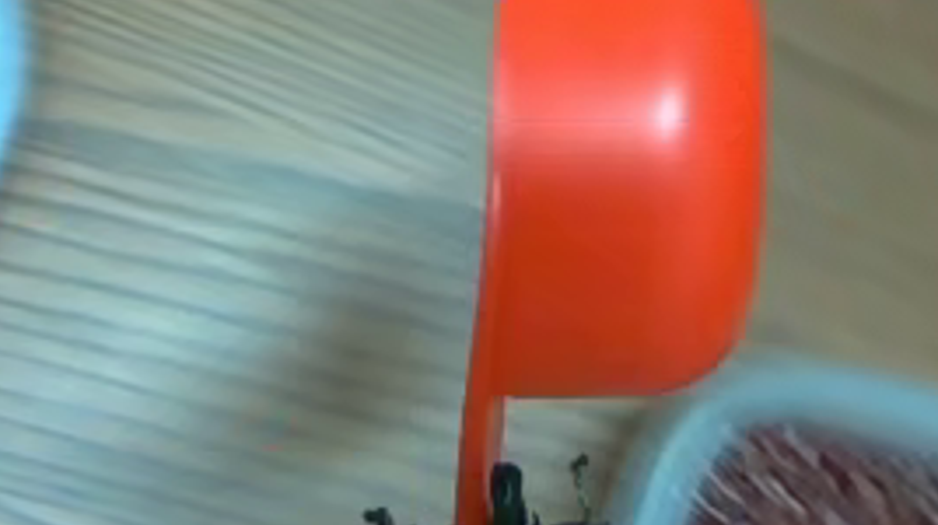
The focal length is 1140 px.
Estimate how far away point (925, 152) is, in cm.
37.7
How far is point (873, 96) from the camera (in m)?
0.38
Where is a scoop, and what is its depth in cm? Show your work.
Location: (628, 57)
Edges: (486, 219), (758, 243)
Apparent size = sqrt((758 - 486)^2 + (243 - 219)^2) = 273 px
True size ≈ 3.0 cm
Depth = focal length * true size / apparent size = 1140 * 3.0 / 273 = 12.5 cm
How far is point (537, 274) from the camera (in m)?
0.12
